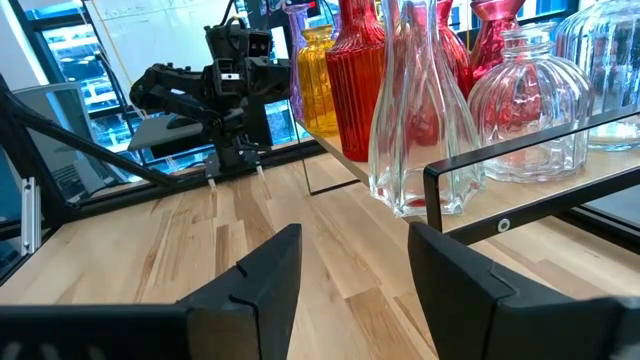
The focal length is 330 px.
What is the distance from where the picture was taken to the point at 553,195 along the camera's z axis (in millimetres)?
167

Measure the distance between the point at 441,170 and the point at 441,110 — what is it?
0.137ft

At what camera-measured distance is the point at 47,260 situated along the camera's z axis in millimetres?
534

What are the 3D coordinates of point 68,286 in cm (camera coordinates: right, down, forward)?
(-35.9, 14.7, 44.9)

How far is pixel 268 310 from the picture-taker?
6.5 cm

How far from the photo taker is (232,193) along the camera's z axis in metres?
0.65

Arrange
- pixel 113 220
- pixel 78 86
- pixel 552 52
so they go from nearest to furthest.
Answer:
pixel 552 52 → pixel 113 220 → pixel 78 86

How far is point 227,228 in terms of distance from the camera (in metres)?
0.52

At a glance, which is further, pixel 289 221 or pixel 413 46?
pixel 289 221

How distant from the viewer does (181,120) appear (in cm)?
120.2

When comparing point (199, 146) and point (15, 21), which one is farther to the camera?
point (15, 21)

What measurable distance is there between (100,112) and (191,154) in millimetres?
2715

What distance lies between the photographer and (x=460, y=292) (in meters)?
0.07

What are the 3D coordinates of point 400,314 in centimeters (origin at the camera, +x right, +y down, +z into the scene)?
(7.0, 12.3, 30.1)

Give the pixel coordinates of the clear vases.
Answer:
[415,119]

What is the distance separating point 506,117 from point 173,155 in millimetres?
1074

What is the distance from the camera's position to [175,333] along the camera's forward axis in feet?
0.12

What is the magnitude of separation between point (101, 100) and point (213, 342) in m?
3.79
